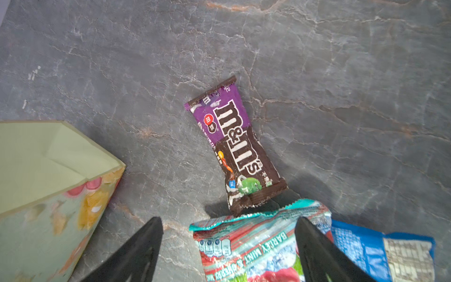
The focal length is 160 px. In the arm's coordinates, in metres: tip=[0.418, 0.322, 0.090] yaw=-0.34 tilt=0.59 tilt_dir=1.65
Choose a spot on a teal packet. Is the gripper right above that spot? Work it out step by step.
Teal packet: pixel (256, 249)
Going straight down, the gripper lands at: (242, 200)
Gap right in the picture ~ 0.013 m
Gap up in the picture ~ -0.035 m
Picture right, in the arm's axes = (cos(yaw), sin(yaw)) = (cos(-0.34), sin(-0.34)) = (0.943, -0.333)
Picture up, in the arm's axes = (-sin(yaw), cos(yaw)) = (0.333, 0.943)
Move = gap right * picture right + gap up * picture up = 0.013 * (0.943, -0.333) + (-0.035) * (0.333, 0.943) = (0.001, -0.037) m
Goal = tip + move = (0.418, 0.322) + (0.001, -0.037) = (0.419, 0.285) m
Distance to move = sqrt(0.001**2 + (-0.037)**2) = 0.037 m
Lined up (within 0.02 m)? 0.037 >= 0.02, so no
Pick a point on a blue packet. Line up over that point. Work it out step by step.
Blue packet: pixel (381, 251)
Going straight down, the gripper lands at: (242, 200)
Gap right in the picture ~ 0.101 m
Gap up in the picture ~ -0.025 m
Picture right, in the arm's axes = (cos(yaw), sin(yaw)) = (cos(-0.34), sin(-0.34)) = (0.943, -0.333)
Picture up, in the arm's axes = (-sin(yaw), cos(yaw)) = (0.333, 0.943)
Move = gap right * picture right + gap up * picture up = 0.101 * (0.943, -0.333) + (-0.025) * (0.333, 0.943) = (0.087, -0.057) m
Goal = tip + move = (0.418, 0.322) + (0.087, -0.057) = (0.505, 0.265) m
Distance to move = sqrt(0.087**2 + (-0.057)**2) = 0.104 m
Lined up already (within 0.02 m)? 0.104 >= 0.02, so no
